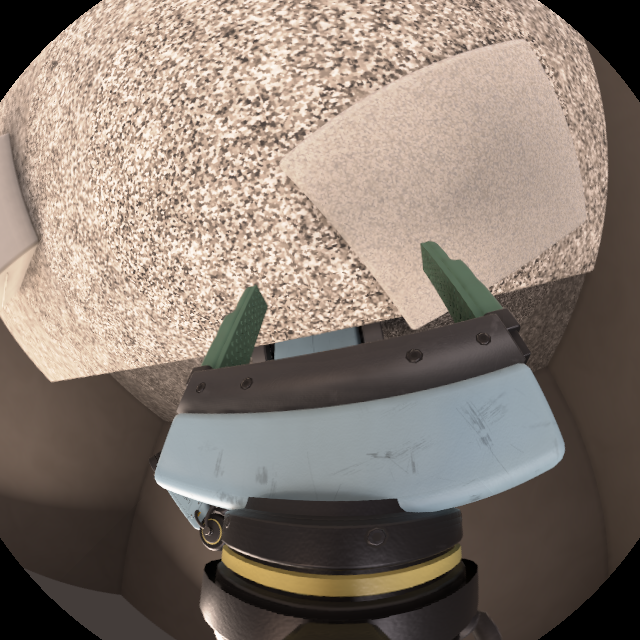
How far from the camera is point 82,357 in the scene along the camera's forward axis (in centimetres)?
34.6

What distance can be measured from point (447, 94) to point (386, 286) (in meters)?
0.17

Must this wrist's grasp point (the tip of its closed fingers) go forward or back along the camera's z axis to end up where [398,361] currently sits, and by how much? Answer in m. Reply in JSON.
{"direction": "back", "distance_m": 0.091}

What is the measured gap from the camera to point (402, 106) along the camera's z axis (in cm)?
10.1

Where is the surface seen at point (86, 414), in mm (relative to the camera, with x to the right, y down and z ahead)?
(-2398, 970, 1384)

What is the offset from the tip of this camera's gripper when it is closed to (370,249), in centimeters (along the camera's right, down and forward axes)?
(2.7, -2.6, 2.4)

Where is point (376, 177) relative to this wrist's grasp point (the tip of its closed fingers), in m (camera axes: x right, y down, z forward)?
(0.027, -0.069, -0.012)

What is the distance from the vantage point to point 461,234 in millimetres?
157

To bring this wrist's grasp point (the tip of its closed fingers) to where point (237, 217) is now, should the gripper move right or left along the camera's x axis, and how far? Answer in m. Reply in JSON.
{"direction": "left", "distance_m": 0.080}

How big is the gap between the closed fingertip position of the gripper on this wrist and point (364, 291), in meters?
0.07

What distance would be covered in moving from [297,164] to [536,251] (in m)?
0.23

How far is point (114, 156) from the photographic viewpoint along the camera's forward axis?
119mm

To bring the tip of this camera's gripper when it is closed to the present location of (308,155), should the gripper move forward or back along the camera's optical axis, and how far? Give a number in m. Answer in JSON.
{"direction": "back", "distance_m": 0.020}

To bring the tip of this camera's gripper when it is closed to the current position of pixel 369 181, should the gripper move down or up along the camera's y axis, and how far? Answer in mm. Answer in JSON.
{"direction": "up", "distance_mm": 67}

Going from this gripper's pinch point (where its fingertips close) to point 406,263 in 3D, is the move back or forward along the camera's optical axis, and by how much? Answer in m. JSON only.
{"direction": "forward", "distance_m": 0.029}

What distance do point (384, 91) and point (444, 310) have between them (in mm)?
196

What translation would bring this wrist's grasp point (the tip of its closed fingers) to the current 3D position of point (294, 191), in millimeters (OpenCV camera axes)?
(-32, -68, 8)

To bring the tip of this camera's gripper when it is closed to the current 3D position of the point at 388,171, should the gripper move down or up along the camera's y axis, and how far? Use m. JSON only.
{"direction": "up", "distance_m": 0.073}

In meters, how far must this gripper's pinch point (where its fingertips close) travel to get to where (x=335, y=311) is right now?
0.08

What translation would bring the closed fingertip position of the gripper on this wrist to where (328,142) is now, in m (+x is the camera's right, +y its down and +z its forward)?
(-0.007, -0.088, -0.026)
